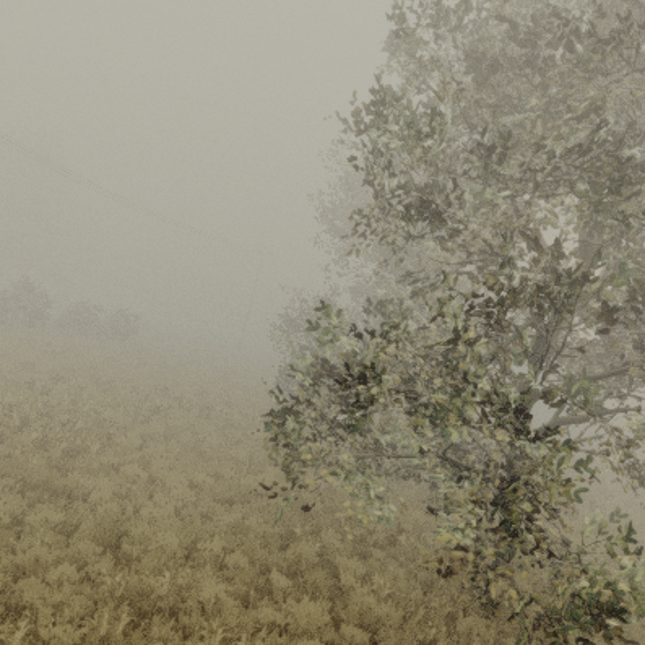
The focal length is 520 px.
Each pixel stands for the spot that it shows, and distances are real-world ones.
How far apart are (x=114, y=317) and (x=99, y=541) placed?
33.1 meters

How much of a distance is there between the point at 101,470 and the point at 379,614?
7.66 m

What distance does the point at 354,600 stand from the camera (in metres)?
8.54

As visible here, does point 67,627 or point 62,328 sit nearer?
point 67,627

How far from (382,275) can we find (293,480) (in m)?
12.0

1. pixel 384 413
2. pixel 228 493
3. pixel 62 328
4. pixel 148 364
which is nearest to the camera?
pixel 228 493

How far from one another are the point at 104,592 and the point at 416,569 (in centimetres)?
647

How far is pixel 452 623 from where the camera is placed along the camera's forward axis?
30.3 feet

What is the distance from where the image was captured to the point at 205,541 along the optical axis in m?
10.2

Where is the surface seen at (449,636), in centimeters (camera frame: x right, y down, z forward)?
(225, 555, 889)

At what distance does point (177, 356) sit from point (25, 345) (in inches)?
447

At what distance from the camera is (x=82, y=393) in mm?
18650

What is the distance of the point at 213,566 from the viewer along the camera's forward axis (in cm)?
959

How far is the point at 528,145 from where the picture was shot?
30.1 feet

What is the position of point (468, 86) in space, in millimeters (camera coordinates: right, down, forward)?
(2726, -4341, 9715)

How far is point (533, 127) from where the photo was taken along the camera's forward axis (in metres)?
8.53

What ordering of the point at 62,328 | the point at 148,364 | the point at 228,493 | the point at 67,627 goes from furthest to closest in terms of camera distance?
the point at 62,328 → the point at 148,364 → the point at 228,493 → the point at 67,627

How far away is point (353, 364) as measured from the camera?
9.86m

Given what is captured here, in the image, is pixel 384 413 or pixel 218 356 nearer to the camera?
pixel 384 413

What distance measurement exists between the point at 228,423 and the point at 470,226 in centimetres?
1457

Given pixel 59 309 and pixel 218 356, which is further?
pixel 59 309
